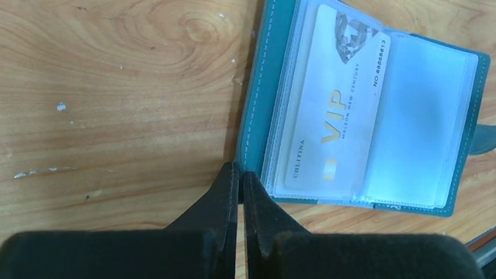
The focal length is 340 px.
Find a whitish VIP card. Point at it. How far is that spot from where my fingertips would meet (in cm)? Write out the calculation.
Where the fingertips would meet: pixel (244, 178), depth: about 14.9 cm
Whitish VIP card: pixel (348, 55), depth: about 16.9 cm
Forward = object depth - fingertip depth = 16.9 - 14.9 = 2.0 cm
Right of the fingertips: about 5.2 cm
Down from the fingertips: about -5.9 cm
Total distance = sqrt(forward^2 + right^2 + down^2) = sqrt(2.0^2 + 5.2^2 + (-5.9)^2) = 8.1 cm
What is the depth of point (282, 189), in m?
0.162
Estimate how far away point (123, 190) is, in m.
0.129
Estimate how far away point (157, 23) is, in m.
0.129
